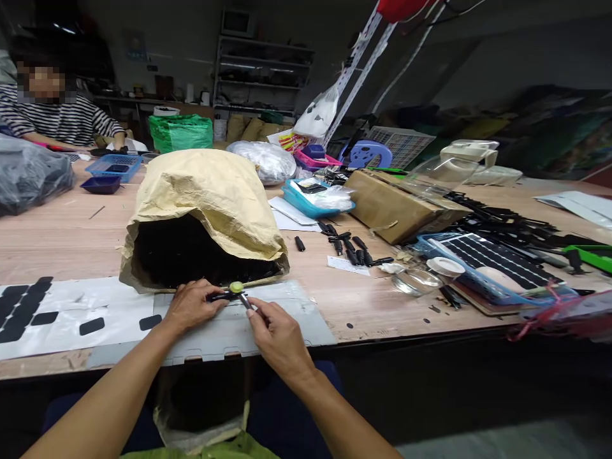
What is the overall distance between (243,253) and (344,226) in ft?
1.709

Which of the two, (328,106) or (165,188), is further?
(328,106)

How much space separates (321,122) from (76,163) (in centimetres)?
129.3

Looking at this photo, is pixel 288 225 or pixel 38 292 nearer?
pixel 38 292

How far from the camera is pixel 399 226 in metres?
0.785

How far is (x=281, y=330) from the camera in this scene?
0.304 metres

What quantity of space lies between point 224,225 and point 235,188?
0.136 meters

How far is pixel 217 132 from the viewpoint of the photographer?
3.443m

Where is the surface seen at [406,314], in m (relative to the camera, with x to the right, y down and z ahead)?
(0.204, 0.255, 0.580)

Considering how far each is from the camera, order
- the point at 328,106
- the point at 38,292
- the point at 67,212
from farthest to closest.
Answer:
the point at 328,106 → the point at 67,212 → the point at 38,292

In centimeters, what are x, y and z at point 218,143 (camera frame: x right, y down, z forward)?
(-160.6, -225.4, 357.5)

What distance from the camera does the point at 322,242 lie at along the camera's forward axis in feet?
2.335

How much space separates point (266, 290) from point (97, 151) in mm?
1233

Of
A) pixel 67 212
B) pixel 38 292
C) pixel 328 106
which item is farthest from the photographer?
pixel 328 106

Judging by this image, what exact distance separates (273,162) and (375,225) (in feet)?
1.673

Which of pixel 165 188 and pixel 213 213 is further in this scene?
pixel 213 213

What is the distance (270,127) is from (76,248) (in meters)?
3.207

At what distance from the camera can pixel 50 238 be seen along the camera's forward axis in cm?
30.6

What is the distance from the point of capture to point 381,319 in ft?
1.759

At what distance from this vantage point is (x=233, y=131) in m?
3.353

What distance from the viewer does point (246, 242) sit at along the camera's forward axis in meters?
0.416

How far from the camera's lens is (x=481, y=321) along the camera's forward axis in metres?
0.660

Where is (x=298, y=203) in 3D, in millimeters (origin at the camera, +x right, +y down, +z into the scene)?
(-32, -135, 839)
